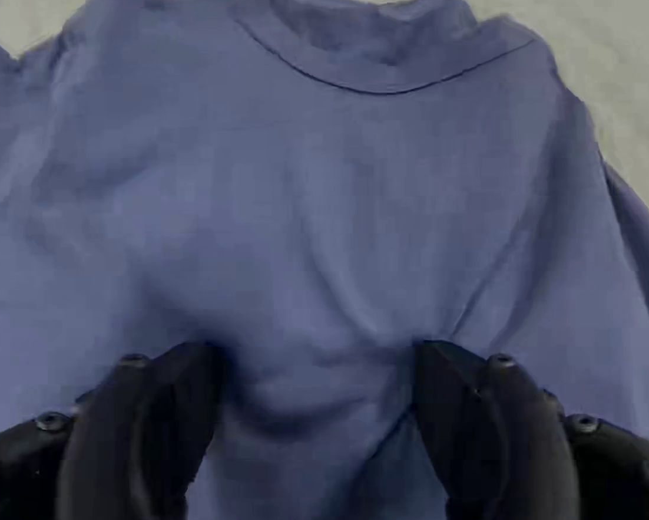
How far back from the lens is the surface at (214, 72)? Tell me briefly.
Estimated at 16.1 cm.
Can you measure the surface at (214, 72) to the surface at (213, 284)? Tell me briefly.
Around 11.7 cm.
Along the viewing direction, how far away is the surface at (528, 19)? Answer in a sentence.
It's 15.1 cm away.
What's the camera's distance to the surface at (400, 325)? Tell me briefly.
Roughly 13.4 cm.
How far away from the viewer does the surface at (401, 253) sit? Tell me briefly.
14.6 cm, roughly.
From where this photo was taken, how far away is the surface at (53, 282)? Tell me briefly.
Depth: 14.3 cm.
